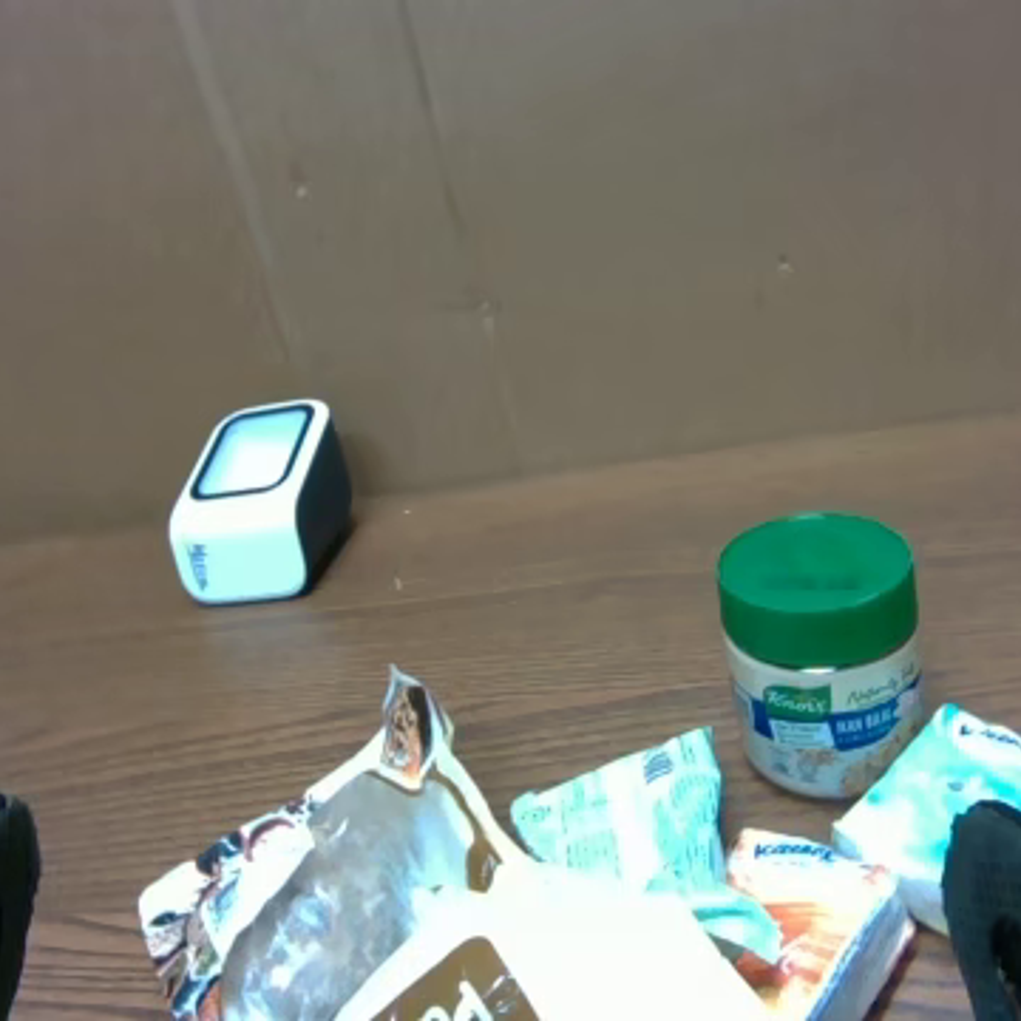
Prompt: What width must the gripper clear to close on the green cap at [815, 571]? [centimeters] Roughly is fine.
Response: 6 centimeters wide.

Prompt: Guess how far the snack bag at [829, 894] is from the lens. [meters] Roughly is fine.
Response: 0.27 meters.

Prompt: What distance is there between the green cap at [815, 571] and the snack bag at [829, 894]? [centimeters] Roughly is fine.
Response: Looks like 10 centimeters.

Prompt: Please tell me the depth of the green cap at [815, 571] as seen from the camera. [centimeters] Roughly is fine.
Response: I'd estimate 31 centimeters.

